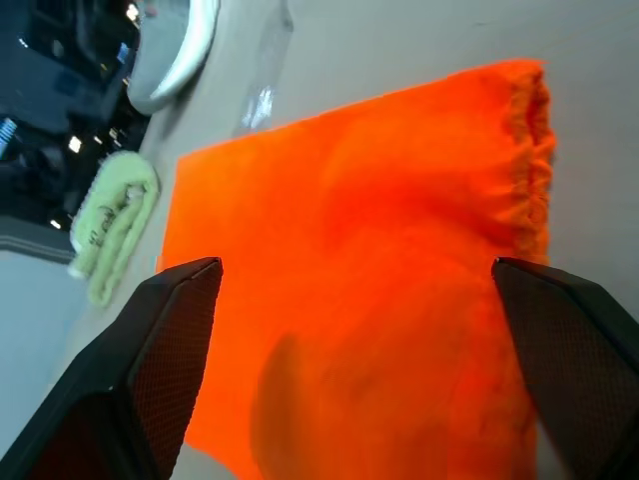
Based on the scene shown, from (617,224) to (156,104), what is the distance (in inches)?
18.05

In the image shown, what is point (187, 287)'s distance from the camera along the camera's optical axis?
0.078m

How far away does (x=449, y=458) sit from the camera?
8.7 cm

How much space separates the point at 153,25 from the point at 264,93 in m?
0.253

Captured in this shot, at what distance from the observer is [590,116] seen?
9.5 centimetres

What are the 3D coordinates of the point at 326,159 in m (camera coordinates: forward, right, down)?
(0.142, 0.002, -0.030)

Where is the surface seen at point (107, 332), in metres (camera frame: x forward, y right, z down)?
(0.064, -0.035, 0.015)

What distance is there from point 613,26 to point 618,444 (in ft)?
0.322

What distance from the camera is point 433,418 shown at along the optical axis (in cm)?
9.2

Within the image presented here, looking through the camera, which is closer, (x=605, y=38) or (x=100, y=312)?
(x=605, y=38)

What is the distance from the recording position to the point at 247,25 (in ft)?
1.156

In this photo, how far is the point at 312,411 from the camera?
0.367 feet

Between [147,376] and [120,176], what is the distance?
1.362 ft

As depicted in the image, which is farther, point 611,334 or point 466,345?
point 466,345

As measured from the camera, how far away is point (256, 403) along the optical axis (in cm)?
12.6

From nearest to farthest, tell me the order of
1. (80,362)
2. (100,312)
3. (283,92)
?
(80,362) → (283,92) → (100,312)

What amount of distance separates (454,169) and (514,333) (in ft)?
0.144

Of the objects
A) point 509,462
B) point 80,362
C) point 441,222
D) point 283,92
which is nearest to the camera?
point 80,362

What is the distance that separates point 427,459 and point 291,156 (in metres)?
0.114

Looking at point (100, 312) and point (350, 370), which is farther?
point (100, 312)

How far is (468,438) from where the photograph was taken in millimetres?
85

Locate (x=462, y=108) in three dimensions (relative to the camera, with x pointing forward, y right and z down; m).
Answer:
(0.113, 0.041, -0.039)

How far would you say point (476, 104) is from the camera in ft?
0.362
